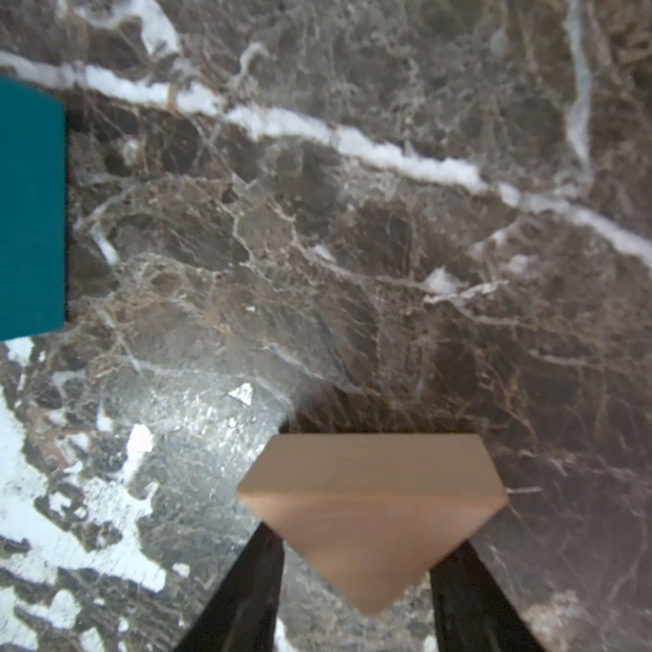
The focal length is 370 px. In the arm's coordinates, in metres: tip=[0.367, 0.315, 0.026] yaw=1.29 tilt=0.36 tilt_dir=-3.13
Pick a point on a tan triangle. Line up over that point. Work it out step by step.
Tan triangle: at (374, 503)
Spot straight below the gripper: (355, 535)
Error right in the image ≈ 0.006 m
Error up in the image ≈ 0.018 m
Image right, in the arm's axes = (cos(yaw), sin(yaw)) = (cos(1.29), sin(1.29)) = (0.277, 0.961)
Image up, in the arm's axes = (-sin(yaw), cos(yaw)) = (-0.961, 0.277)
Move = error right × image right + error up × image up = 0.006 × (0.277, 0.961) + 0.018 × (-0.961, 0.277) = (-0.016, 0.011) m
Target = tip + move = (0.367, 0.315) + (-0.016, 0.011) = (0.351, 0.326) m
Distance to move = √((-0.016)² + 0.011²) = 0.019 m
Lined up before the move (within 0.02 m)? 0.019 < 0.02, so yes
